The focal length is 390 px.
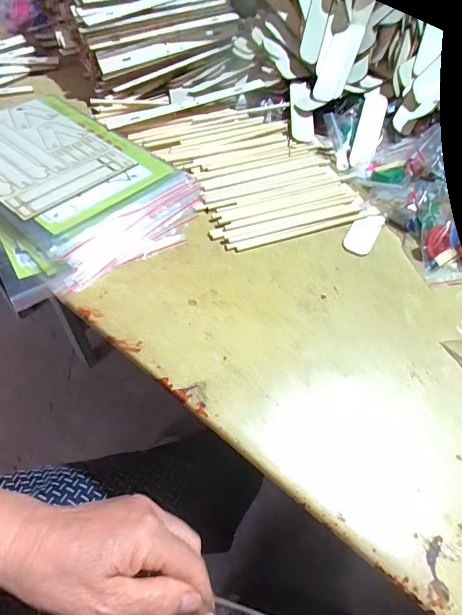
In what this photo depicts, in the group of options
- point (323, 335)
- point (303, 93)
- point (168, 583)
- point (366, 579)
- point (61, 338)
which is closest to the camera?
point (168, 583)

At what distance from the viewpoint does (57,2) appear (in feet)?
1.719

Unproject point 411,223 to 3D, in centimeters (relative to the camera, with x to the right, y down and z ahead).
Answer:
(18.3, -8.6, 39.1)

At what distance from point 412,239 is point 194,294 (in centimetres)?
23.1

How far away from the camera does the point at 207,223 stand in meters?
0.385

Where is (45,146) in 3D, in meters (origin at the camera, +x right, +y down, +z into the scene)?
(-0.192, -0.166, 0.399)

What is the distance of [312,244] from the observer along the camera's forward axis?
38.0cm

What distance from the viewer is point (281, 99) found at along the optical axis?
497 millimetres

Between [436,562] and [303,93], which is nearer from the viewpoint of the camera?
[436,562]

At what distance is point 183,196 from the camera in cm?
38.9

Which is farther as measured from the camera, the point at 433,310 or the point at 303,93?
the point at 303,93

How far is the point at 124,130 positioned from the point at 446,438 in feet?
1.424

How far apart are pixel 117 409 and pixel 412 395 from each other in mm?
874

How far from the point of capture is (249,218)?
0.387 metres

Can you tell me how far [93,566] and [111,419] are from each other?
840mm

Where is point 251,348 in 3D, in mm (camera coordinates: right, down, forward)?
(16, 32, 304)

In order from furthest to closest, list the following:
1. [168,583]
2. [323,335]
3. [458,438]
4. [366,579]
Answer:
[366,579] > [323,335] > [458,438] > [168,583]

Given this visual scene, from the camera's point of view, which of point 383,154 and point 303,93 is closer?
point 383,154

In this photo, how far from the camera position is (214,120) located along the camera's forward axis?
46.7 cm

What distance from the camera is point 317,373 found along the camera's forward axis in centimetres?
29.4

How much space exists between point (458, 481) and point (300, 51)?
0.486 metres

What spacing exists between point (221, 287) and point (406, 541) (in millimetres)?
222

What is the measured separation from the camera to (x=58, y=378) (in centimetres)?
103.6
